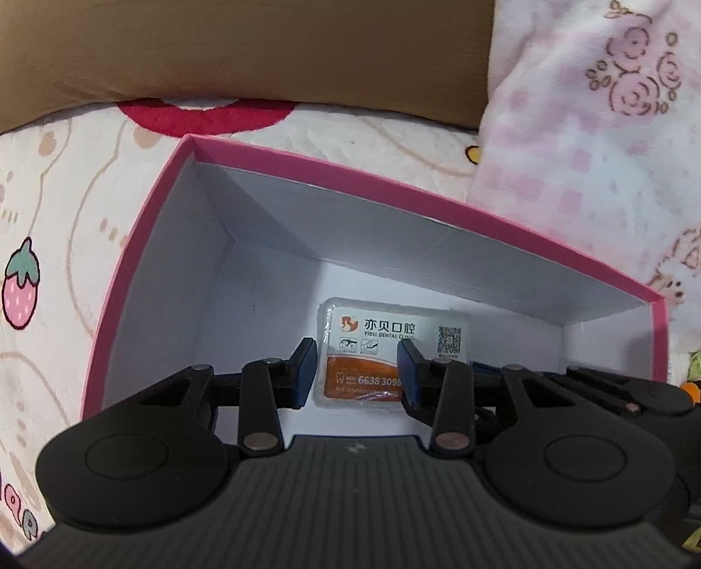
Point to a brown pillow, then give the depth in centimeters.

262,52, 19.0 centimetres

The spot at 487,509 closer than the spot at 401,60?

Yes.

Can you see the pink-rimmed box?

Yes.

